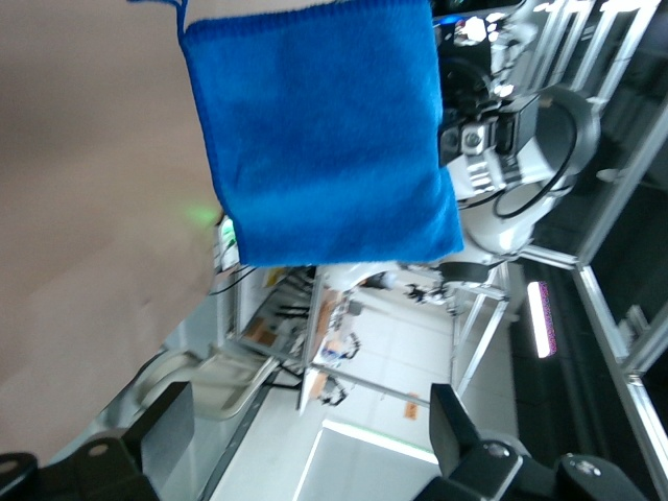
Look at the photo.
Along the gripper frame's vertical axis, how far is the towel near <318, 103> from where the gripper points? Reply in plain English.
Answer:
The up/down move of the end effector in its own frame that lines it up with the towel near <318, 103> is 0.140m up.
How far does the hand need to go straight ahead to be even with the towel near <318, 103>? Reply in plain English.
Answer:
In the pointing direction, the distance still to close between the jaws and the towel near <318, 103> is 0.070m.
